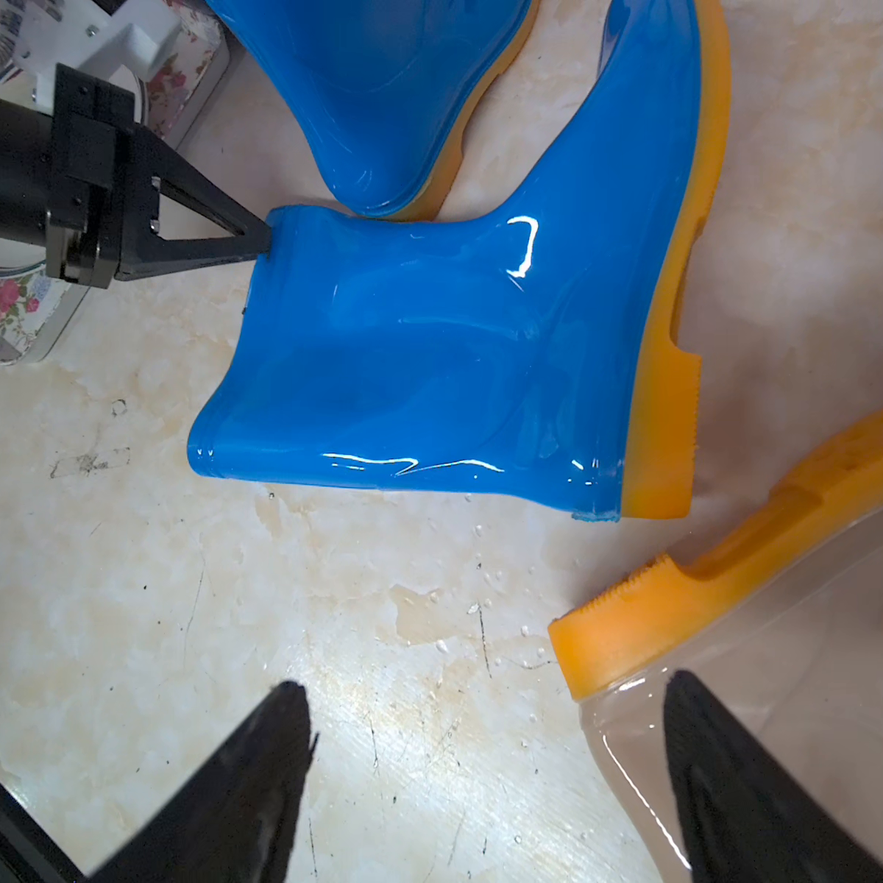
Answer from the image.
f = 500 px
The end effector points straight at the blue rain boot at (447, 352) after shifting 22 mm left and 5 mm up.
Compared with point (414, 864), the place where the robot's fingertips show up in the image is higher.
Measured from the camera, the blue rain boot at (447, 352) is 255 mm away.
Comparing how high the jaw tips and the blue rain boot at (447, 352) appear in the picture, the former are lower.
